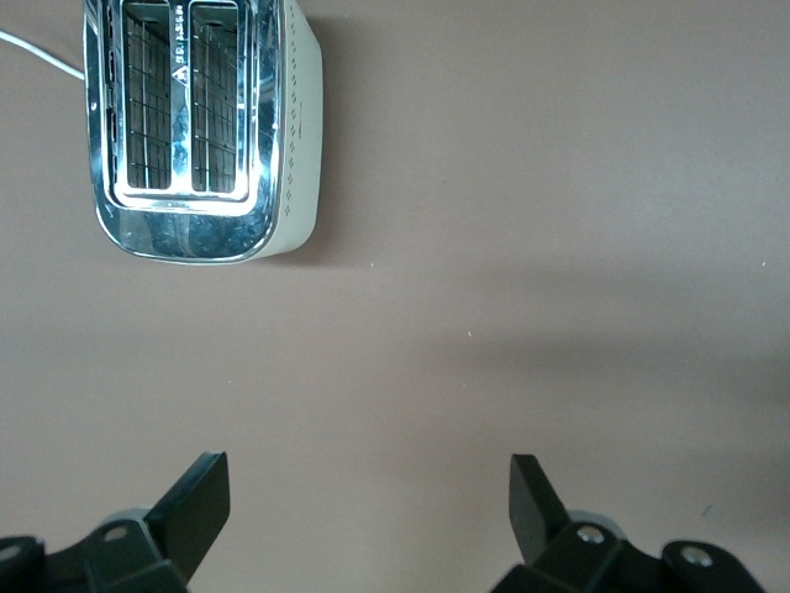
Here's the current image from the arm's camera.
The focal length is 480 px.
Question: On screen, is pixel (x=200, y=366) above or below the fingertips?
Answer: Above.

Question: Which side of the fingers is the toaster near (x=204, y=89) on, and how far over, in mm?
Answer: 150 mm to the left.

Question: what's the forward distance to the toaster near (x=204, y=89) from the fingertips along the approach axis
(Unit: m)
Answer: ~0.244 m.

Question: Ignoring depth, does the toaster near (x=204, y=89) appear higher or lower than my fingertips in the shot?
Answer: Higher.

